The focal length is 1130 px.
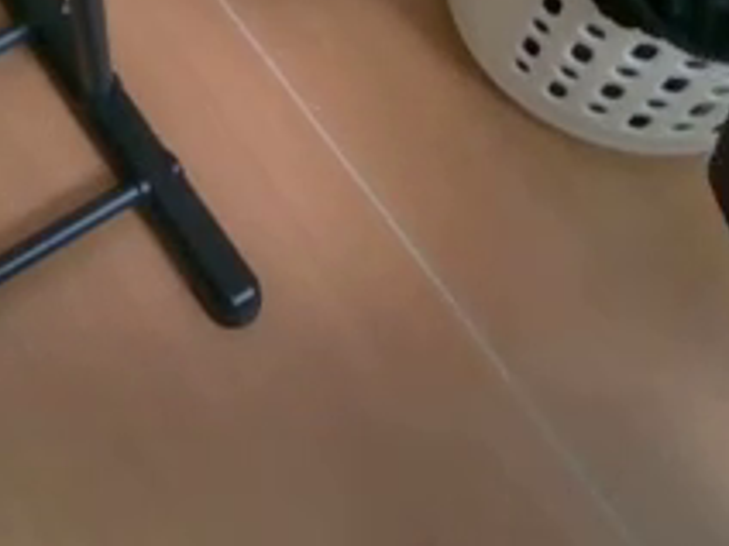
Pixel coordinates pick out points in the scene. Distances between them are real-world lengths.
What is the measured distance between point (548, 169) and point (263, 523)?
0.35 metres

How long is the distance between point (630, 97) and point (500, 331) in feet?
0.64

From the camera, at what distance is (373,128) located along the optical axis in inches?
35.32

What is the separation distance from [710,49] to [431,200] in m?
0.36

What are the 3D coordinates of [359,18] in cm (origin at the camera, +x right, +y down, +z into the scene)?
(-0.6, -21.2, 92.8)

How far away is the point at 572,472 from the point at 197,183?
13.57 inches

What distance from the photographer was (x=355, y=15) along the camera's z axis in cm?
92.9

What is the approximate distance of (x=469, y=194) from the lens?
89.3 cm

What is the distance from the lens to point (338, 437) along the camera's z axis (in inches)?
32.13

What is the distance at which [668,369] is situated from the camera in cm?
87.4

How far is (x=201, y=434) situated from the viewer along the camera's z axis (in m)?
0.80

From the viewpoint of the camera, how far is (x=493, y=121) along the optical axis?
917 millimetres

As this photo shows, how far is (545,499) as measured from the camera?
2.713 feet

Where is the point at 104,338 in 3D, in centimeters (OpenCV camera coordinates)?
(-18.9, 4.7, 80.9)

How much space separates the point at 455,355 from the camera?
2.790 ft

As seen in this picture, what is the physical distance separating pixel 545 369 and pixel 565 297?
60 mm

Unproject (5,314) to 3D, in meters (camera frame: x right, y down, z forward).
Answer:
(-0.262, 0.030, 0.803)

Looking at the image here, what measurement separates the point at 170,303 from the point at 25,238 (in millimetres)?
119
